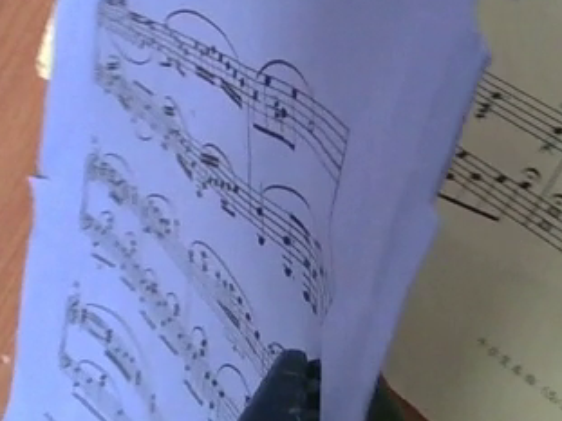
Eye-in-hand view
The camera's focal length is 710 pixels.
how far is it the spot at pixel (28, 197) to the spot at pixel (93, 244)
A. 0.009 m
B. 0.019 m
C. 0.042 m

C. 0.042 m

Tell me the distance between the spot at pixel (17, 147) and the spot at pixel (156, 243).
A. 0.121 m
B. 0.177 m
C. 0.082 m

C. 0.082 m

what depth is the spot at pixel (132, 230) at
A. 0.205 m
B. 0.953 m
C. 0.571 m
D. 0.342 m

A. 0.205 m

Relative to the camera, is the spot at pixel (412, 109) nearer than the spot at pixel (17, 147)?
A. No
B. Yes

B. Yes

